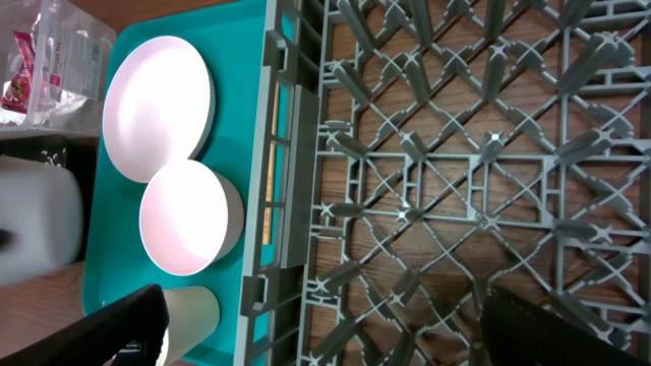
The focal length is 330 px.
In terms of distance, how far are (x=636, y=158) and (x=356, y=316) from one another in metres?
0.245

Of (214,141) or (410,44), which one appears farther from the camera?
(214,141)

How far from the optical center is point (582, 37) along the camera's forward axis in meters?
0.246

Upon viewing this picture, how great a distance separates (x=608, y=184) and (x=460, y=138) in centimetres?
10.4

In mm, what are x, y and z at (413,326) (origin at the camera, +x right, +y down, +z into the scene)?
(78, 125, 282)

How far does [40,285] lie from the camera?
0.505m

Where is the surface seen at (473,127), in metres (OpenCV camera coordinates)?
(0.127, -0.046, 0.277)

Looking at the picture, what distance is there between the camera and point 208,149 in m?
0.392

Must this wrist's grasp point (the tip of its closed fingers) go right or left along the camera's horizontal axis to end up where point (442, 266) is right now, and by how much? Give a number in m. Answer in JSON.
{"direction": "right", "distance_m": 0.101}

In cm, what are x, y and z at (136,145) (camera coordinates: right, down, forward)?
(-24.4, -4.7, 43.2)

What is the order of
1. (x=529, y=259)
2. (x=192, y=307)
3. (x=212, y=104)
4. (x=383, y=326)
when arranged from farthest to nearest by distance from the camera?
(x=212, y=104), (x=192, y=307), (x=383, y=326), (x=529, y=259)

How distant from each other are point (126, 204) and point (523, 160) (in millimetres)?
462

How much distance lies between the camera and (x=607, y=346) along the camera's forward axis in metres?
0.061

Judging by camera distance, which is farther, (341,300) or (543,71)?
(341,300)

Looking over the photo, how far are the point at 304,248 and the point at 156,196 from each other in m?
0.182

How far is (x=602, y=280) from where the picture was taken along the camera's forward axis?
22.0 centimetres

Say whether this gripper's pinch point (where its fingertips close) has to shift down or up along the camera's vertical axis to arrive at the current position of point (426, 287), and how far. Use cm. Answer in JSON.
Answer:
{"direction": "down", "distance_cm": 5.5}

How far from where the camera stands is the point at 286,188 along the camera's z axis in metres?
0.283

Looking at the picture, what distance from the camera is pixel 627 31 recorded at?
9.52 inches

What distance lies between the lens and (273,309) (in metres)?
0.270

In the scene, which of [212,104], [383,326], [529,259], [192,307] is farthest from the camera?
[212,104]

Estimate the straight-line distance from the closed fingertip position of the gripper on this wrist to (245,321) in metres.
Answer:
0.169

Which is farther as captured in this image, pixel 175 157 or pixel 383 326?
pixel 175 157

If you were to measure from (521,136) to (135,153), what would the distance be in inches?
17.17

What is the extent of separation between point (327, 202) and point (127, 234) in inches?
11.46

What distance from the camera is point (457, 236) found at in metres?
0.275

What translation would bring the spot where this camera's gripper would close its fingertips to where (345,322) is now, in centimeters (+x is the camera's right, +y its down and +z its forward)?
(2.0, 9.1, 19.9)
